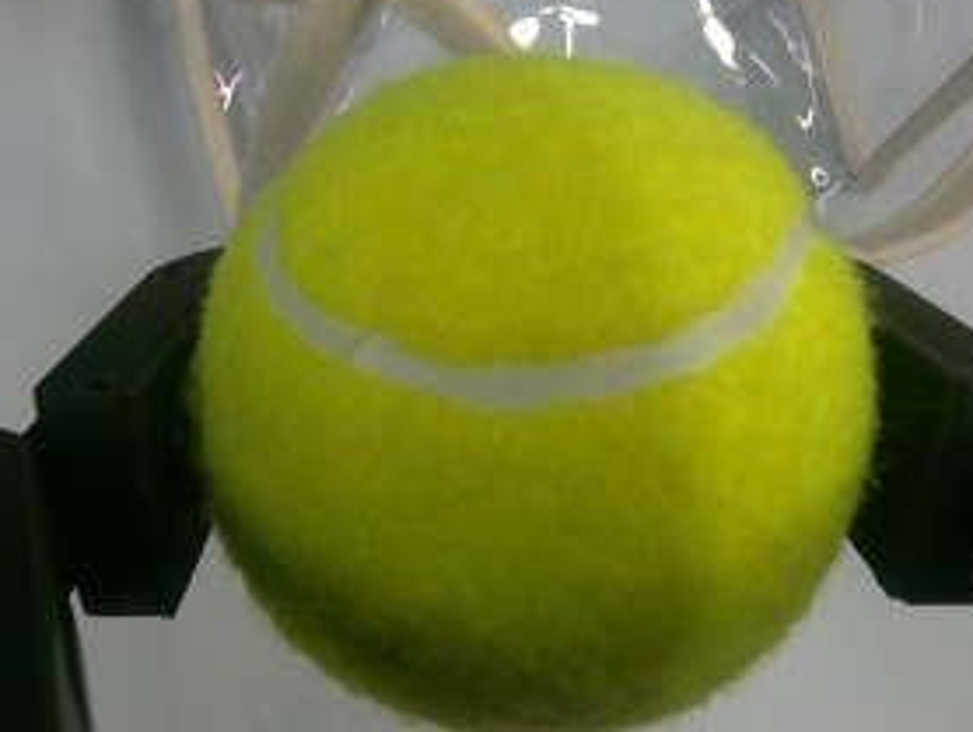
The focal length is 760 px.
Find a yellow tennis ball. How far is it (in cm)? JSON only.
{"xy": [537, 369], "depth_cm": 6.0}
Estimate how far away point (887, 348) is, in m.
0.084
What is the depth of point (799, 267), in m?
0.069
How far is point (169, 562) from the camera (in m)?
0.080
